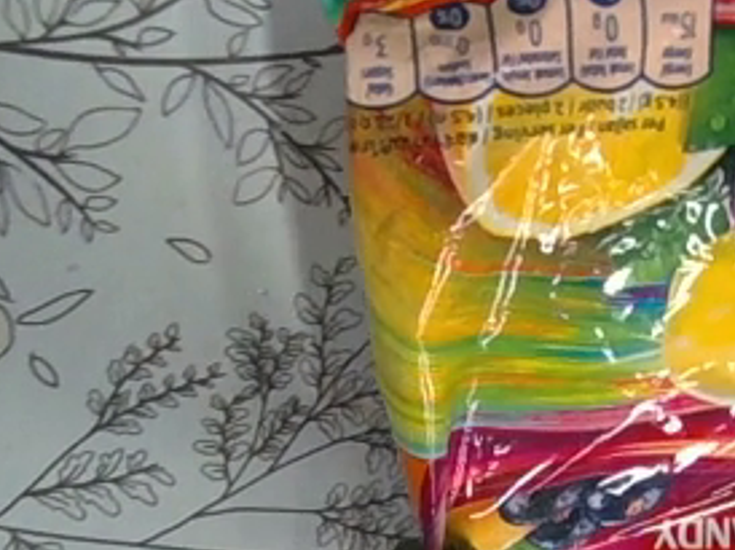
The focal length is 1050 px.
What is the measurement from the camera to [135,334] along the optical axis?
0.449 feet

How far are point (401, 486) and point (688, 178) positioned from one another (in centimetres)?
6.3

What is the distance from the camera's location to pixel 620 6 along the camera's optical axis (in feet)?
0.385

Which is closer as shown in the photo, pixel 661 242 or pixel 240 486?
pixel 661 242

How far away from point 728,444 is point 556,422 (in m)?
0.026

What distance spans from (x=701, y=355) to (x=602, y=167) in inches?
1.18

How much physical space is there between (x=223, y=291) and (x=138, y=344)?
0.013m

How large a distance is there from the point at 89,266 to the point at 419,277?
4.1cm

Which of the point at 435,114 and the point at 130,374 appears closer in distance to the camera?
the point at 435,114

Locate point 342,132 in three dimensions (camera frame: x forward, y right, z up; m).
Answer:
(0.138, -0.003, 0.018)

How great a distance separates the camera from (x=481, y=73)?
117 millimetres

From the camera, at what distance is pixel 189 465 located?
14.4cm

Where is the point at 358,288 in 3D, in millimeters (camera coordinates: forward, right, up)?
(144, -1, -2)

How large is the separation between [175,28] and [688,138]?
0.200 feet

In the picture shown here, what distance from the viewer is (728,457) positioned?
138 mm

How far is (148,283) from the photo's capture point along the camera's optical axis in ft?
0.445

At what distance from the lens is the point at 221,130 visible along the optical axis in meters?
0.134

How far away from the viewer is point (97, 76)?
0.420 feet

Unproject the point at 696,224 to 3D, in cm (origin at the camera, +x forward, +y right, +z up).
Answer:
(12.5, 3.9, 0.6)

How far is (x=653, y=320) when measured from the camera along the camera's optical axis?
0.129 m

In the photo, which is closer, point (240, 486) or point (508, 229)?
point (508, 229)
